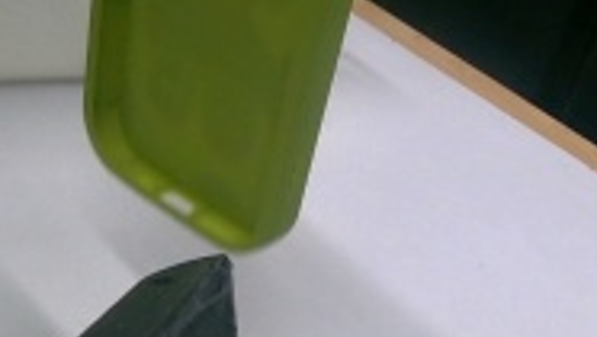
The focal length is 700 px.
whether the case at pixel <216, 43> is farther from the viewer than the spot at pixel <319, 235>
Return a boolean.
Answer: false
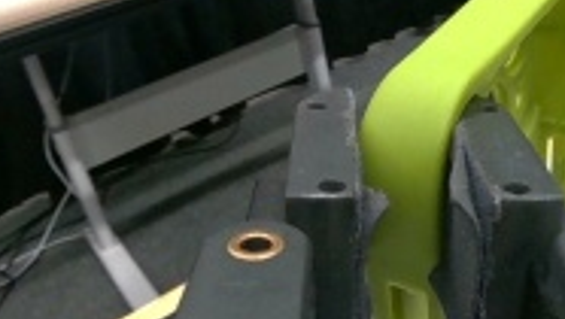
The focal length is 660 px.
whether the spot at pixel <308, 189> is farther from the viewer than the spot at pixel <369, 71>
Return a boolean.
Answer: false
